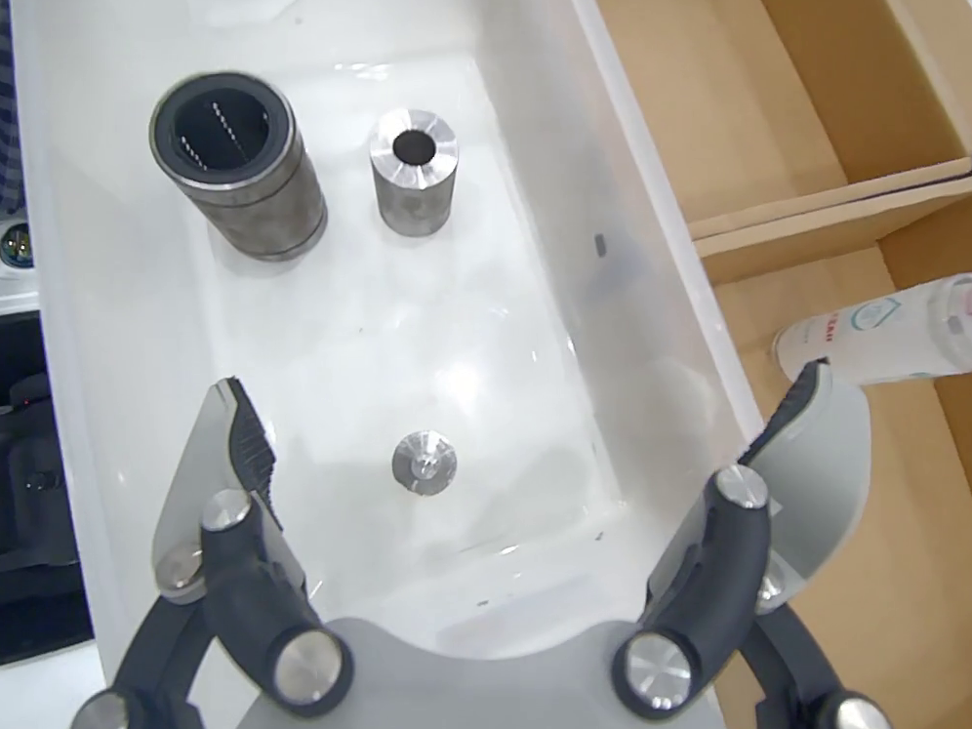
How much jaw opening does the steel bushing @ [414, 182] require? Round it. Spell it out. Three centimetres.
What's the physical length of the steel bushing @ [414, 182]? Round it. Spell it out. Six centimetres.
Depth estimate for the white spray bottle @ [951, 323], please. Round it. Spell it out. Seventeen centimetres.
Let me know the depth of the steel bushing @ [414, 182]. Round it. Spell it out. Nineteen centimetres.
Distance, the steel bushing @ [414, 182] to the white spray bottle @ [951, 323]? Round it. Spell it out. Twenty-two centimetres.
